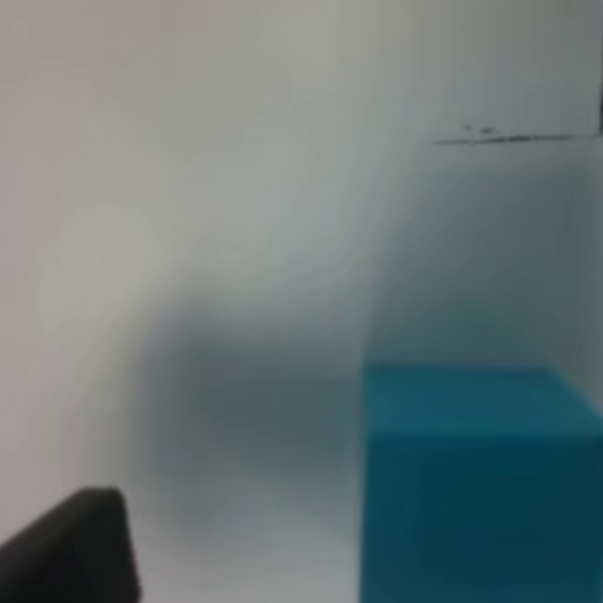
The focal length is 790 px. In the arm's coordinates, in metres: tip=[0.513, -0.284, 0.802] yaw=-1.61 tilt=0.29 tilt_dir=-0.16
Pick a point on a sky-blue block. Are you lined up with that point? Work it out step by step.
Sky-blue block: pixel (492, 463)
Going straight down, the gripper lands at: (429, 505)
Gap right in the image ≈ 0.010 m
Gap up in the image ≈ 0.006 m
Image right, in the arm's axes = (cos(yaw), sin(yaw)) = (cos(-1.61), sin(-1.61)) = (-0.039, -0.999)
Image up, in the arm's axes = (-sin(yaw), cos(yaw)) = (0.999, -0.039)
Move = gap right × image right + gap up × image up = 0.010 × (-0.039, -0.999) + 0.006 × (0.999, -0.039) = (0.006, -0.010) m
Target = tip + move = (0.513, -0.284) + (0.006, -0.010) = (0.519, -0.294) m
Distance to move = √(0.006² + (-0.010)²) = 0.012 m
Lined up (within 0.02 m)? 0.012 < 0.02, so yes
